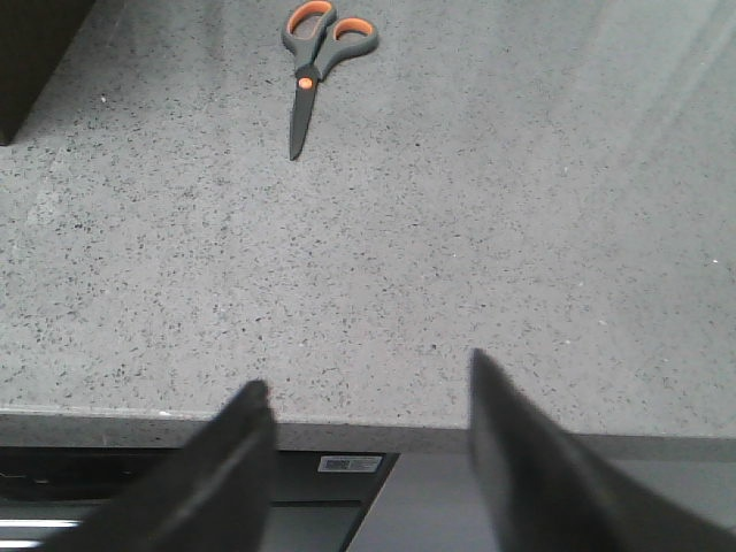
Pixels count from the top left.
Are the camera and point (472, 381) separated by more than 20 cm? yes
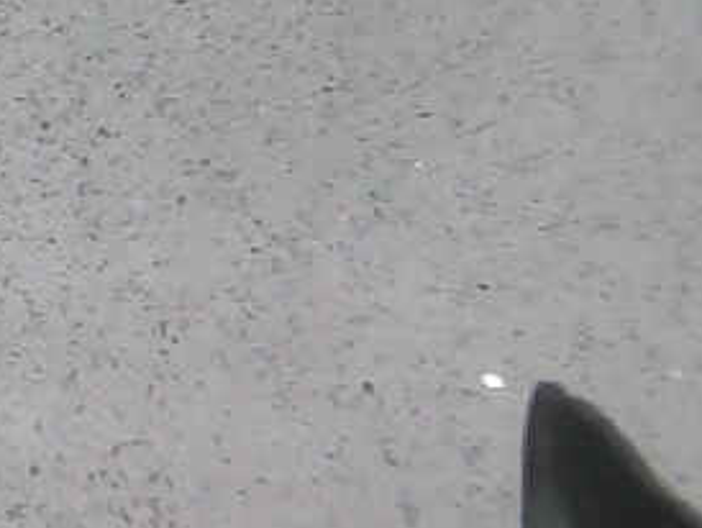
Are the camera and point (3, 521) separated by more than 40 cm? no
